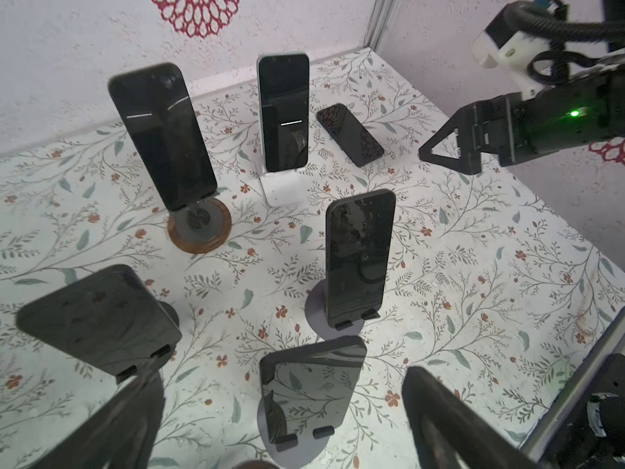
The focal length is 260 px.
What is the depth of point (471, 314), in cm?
38.7
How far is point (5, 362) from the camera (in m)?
0.301
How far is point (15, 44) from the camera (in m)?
0.368
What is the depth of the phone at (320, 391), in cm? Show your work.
True span ~ 7.0 cm
Endpoints: (264, 404), (355, 384)
Span in the image = sqrt((355 - 264)**2 + (404 - 384)**2) = 93 px
Depth = focal length * true span / span in the image = 260 * 7.0 / 93 = 19.6 cm
